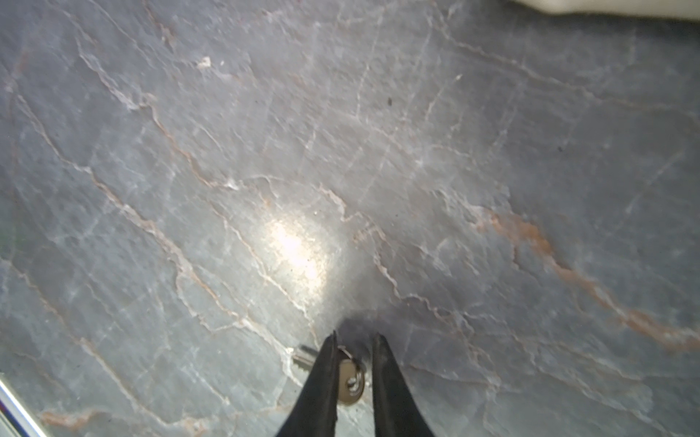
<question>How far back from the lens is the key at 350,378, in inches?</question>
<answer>About 3.9in</answer>
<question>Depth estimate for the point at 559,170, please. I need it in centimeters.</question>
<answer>About 8.0cm</answer>
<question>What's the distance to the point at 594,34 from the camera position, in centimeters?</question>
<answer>About 7.4cm</answer>
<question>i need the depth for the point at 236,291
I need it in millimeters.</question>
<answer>About 104mm</answer>
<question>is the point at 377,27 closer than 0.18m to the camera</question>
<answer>Yes</answer>
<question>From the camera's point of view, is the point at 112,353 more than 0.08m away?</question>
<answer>Yes</answer>
